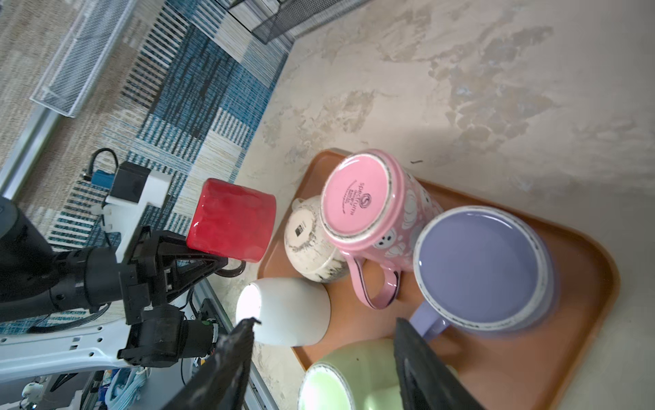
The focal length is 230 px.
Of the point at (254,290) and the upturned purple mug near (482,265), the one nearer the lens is the upturned purple mug near (482,265).
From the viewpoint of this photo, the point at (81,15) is 49 centimeters away.
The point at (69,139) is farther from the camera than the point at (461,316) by 37 centimeters.
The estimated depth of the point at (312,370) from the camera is 18 centimeters.
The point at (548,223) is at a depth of 19 centimeters.
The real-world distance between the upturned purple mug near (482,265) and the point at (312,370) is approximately 14 centimeters.
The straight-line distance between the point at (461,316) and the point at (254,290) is 21 centimeters.
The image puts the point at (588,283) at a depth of 17 centimeters.
